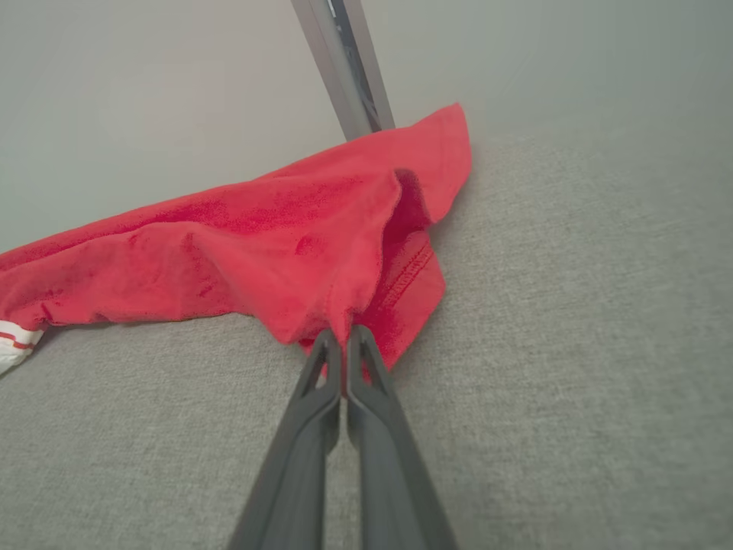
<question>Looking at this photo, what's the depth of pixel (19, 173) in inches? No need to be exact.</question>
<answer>24 inches</answer>
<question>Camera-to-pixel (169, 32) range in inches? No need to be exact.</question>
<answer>18 inches</answer>
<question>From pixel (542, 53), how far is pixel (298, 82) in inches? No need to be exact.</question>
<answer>12 inches</answer>
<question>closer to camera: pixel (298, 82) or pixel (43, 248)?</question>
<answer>Pixel (43, 248)</answer>
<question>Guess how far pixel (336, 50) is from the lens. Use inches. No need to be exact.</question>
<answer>19 inches</answer>
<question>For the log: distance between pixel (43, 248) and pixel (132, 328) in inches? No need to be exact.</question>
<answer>3 inches</answer>
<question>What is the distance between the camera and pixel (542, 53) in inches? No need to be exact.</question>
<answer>18 inches</answer>
